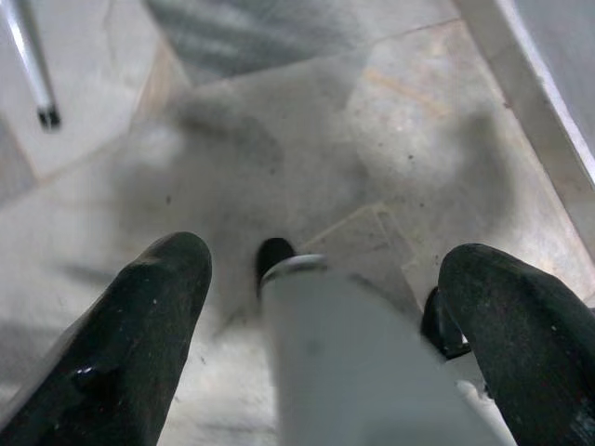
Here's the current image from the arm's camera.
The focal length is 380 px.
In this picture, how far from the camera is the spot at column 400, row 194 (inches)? 26.0
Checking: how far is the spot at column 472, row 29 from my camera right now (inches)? 26.7
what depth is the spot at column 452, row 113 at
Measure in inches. 26.4
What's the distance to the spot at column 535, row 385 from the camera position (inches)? 2.6
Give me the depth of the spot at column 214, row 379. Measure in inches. 24.6
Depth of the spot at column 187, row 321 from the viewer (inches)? 3.3
